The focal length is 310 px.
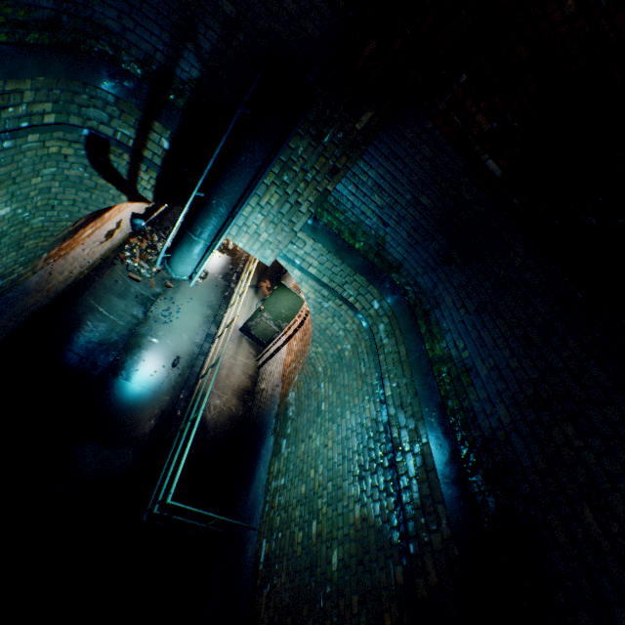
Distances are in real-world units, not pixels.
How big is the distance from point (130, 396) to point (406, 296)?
6.19 meters

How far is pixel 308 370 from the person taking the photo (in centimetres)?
573

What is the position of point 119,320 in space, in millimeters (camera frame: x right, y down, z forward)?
(-4680, 201, 7582)

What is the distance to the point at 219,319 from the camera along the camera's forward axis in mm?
9727

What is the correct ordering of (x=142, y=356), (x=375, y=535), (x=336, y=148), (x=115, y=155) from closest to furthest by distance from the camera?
(x=375, y=535), (x=336, y=148), (x=115, y=155), (x=142, y=356)

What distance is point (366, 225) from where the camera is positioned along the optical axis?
13.8 feet

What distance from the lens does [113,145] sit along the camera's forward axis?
3646 mm

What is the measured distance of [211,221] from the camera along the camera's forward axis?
3633 millimetres

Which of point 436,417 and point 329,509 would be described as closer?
point 436,417

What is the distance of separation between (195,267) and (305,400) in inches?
116

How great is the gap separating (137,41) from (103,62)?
385 millimetres

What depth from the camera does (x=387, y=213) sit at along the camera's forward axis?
4094mm

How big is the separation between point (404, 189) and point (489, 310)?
1763mm

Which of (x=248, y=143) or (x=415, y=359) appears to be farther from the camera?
(x=415, y=359)

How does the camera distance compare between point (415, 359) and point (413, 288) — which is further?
point (413, 288)

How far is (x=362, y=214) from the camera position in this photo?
4121 mm

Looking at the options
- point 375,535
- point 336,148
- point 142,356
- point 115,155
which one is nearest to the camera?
point 375,535

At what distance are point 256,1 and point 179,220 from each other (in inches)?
86.5

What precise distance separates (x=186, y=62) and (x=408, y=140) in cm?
248

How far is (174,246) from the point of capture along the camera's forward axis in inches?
155

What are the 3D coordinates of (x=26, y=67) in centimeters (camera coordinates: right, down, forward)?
(-227, -194, 248)

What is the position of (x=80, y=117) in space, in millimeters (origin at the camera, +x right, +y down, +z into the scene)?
(-2443, -2052, 3291)

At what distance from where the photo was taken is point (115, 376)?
272 inches
